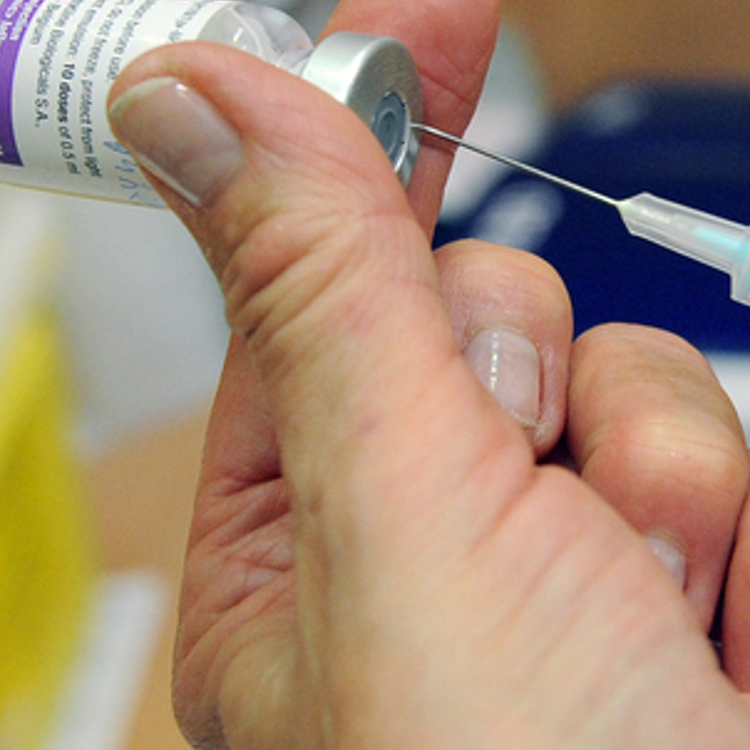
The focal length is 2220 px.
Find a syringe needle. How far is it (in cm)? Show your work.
Position in the image: (517, 165)
Opposite edges: (411, 125), (622, 207)
Span in the image = sqrt((622 - 411)^2 + (207 - 125)^2) = 226 px
Physical span ≈ 2.3 cm
Distance = focal length * physical span / span in the image = 2220 * 2.3 / 226 = 22.6 cm
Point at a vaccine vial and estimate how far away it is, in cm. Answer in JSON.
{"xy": [90, 40], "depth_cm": 20.4}
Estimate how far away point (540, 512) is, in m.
0.193
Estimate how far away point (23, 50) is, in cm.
20.5
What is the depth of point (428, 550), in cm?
18.7
